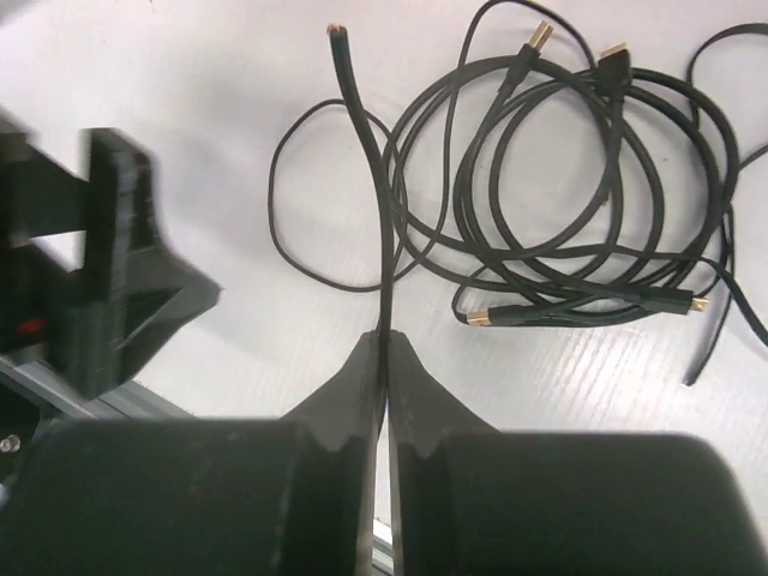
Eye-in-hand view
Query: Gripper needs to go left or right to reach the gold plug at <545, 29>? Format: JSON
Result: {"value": "right"}
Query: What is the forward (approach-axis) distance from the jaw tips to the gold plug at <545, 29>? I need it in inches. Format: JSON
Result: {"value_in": 7.6}
